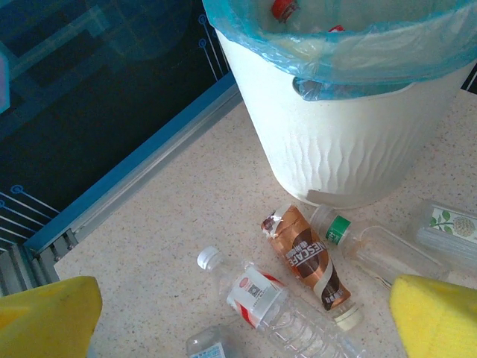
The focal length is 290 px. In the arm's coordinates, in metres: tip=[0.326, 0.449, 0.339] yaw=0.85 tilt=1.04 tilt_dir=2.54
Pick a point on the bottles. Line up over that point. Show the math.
Bottles: at (297, 317)
Where the gripper would land: (299, 347)
Error right in the image ~ 0.003 m
Error up in the image ~ 0.030 m
Image right, in the arm's axes = (cos(yaw), sin(yaw)) = (cos(0.85), sin(0.85)) = (0.660, 0.751)
Image up, in the arm's axes = (-sin(yaw), cos(yaw)) = (-0.751, 0.660)
Move = error right * image right + error up * image up = 0.003 * (0.660, 0.751) + 0.030 * (-0.751, 0.660) = (-0.021, 0.022) m
New position = tip + move = (0.326, 0.449) + (-0.021, 0.022) = (0.305, 0.471) m
Distance to move = sqrt((-0.021)**2 + 0.022**2) = 0.030 m
Lined up before the move (within 0.02 m)? 0.030 >= 0.02, so no
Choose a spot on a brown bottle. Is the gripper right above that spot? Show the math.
Brown bottle: at (302, 257)
Where the gripper would land: (299, 347)
Error right in the image ~ 0.017 m
Error up in the image ~ 0.094 m
Image right, in the arm's axes = (cos(yaw), sin(yaw)) = (cos(0.85), sin(0.85)) = (0.660, 0.751)
Image up, in the arm's axes = (-sin(yaw), cos(yaw)) = (-0.751, 0.660)
Move = error right * image right + error up * image up = 0.017 * (0.660, 0.751) + 0.094 * (-0.751, 0.660) = (-0.059, 0.075) m
New position = tip + move = (0.326, 0.449) + (-0.059, 0.075) = (0.267, 0.524) m
Distance to move = sqrt((-0.059)**2 + 0.075**2) = 0.095 m
Lined up (within 0.02 m)? 0.095 >= 0.02, so no
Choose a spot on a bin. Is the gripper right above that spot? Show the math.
Bin: at (343, 141)
Where the gripper would land: (299, 347)
Error right in the image ~ 0.068 m
Error up in the image ~ 0.153 m
Image right, in the arm's axes = (cos(yaw), sin(yaw)) = (cos(0.85), sin(0.85)) = (0.660, 0.751)
Image up, in the arm's axes = (-sin(yaw), cos(yaw)) = (-0.751, 0.660)
Move = error right * image right + error up * image up = 0.068 * (0.660, 0.751) + 0.153 * (-0.751, 0.660) = (-0.070, 0.152) m
New position = tip + move = (0.326, 0.449) + (-0.070, 0.152) = (0.256, 0.601) m
Distance to move = sqrt((-0.070)**2 + 0.152**2) = 0.167 m
Lined up (within 0.02 m)? 0.167 >= 0.02, so no
